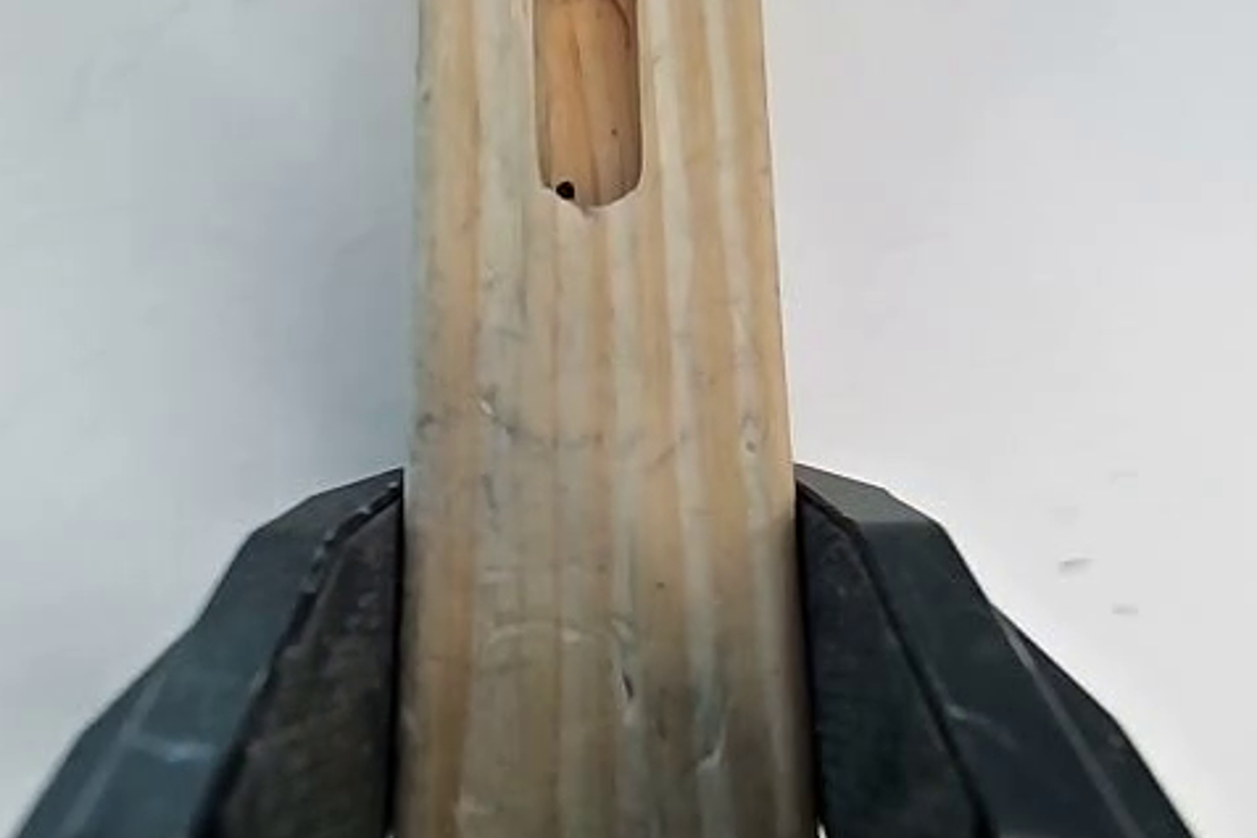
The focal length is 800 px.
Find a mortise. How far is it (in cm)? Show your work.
Location: (591, 59)
Endpoints: (533, 66), (638, 62)
Span in pixels = √((638 − 533)² + (66 − 62)²) = 105 px
Real span ≈ 1.2 cm
Distance from the camera = focal length × real span / span in pixels = 800 × 1.2 / 105 = 9.1 cm
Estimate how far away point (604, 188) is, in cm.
9.1
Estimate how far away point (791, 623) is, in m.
0.08
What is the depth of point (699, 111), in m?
0.09
